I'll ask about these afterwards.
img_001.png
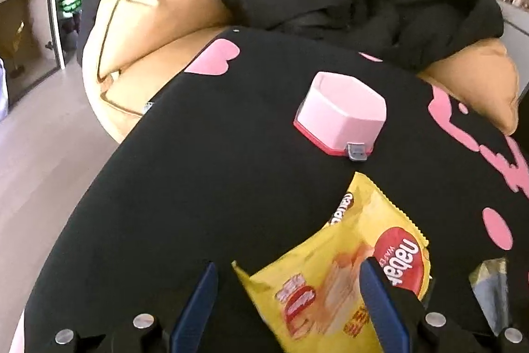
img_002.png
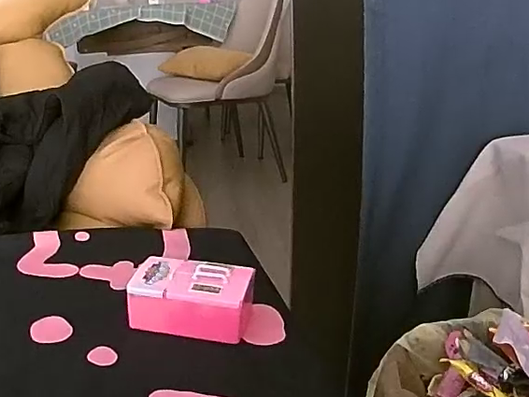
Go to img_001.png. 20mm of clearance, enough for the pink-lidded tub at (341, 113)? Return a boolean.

false

